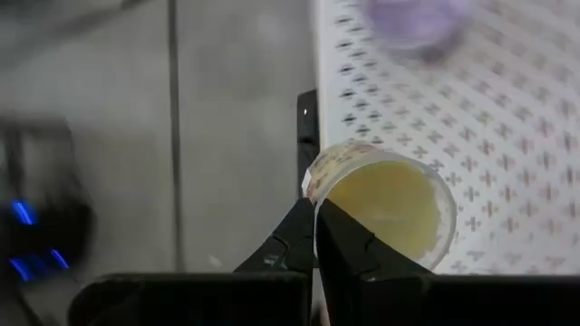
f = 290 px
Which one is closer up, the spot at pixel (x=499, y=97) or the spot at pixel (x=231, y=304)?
The spot at pixel (x=231, y=304).
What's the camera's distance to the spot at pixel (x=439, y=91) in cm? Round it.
17 cm.
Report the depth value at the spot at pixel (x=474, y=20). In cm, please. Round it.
16 cm.
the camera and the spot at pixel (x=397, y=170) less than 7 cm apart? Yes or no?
No.
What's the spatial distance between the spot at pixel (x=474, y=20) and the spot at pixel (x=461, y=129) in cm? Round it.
6 cm.
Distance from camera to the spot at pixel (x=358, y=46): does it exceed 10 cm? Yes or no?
Yes.
